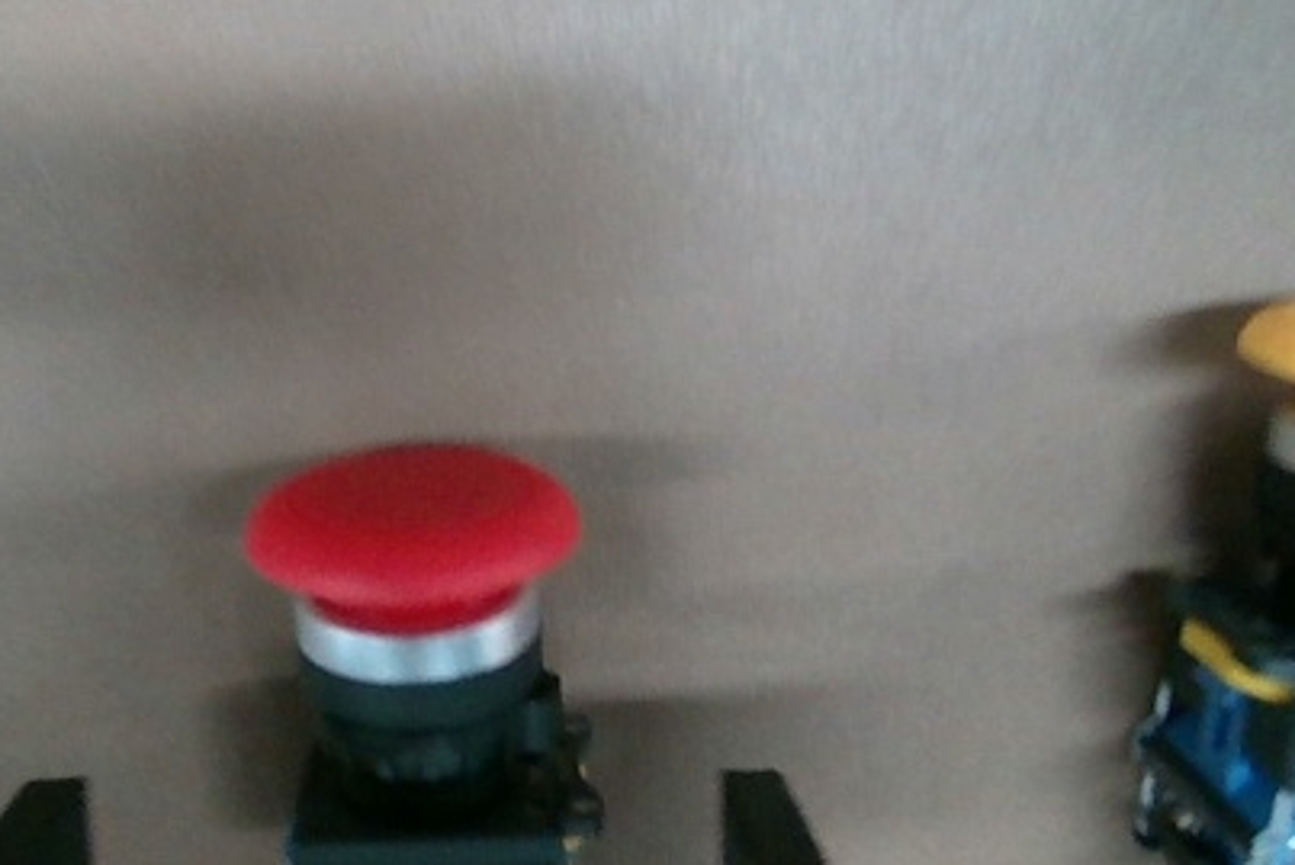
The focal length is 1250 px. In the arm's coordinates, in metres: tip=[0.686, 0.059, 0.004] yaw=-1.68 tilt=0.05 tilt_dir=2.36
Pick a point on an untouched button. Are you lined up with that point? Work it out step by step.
Untouched button: pixel (412, 535)
Going straight down, the gripper lands at: (404, 811)
Error right in the image: about 0.003 m
Error up in the image: about 0.043 m
Image right, in the arm's axes = (cos(yaw), sin(yaw)) = (cos(-1.68), sin(-1.68)) = (-0.109, -0.994)
Image up, in the arm's axes = (-sin(yaw), cos(yaw)) = (0.994, -0.109)
Move = error right * image right + error up * image up = 0.003 * (-0.109, -0.994) + 0.043 * (0.994, -0.109) = (0.042, -0.008) m
Goal = tip + move = (0.686, 0.059) + (0.042, -0.008) = (0.728, 0.051) m
Distance to move = sqrt(0.042^2 + (-0.008)^2) = 0.043 m
Lined up (within 0.02 m)? 0.043 >= 0.02, so no
